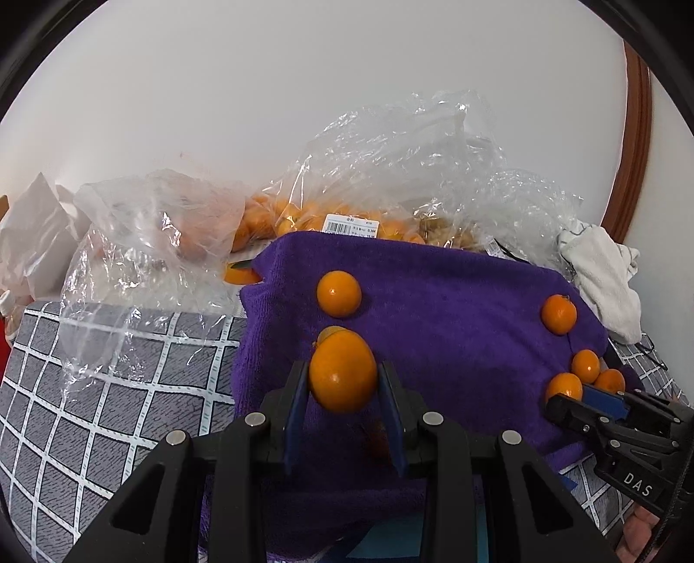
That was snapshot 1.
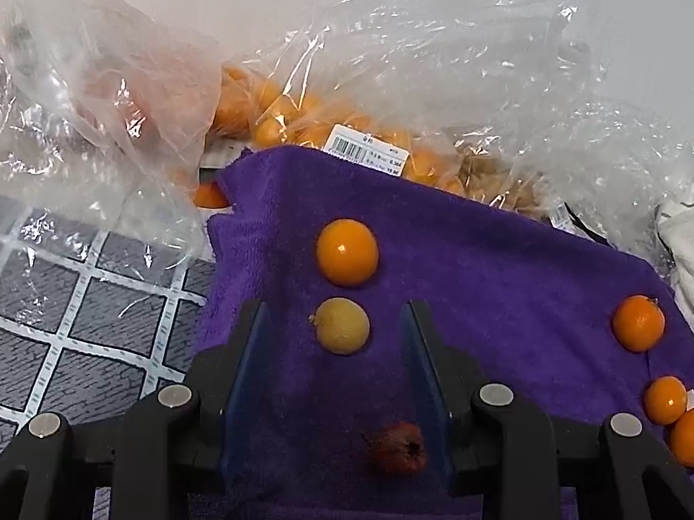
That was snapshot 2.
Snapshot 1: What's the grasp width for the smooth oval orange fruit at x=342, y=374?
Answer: About 0.029 metres.
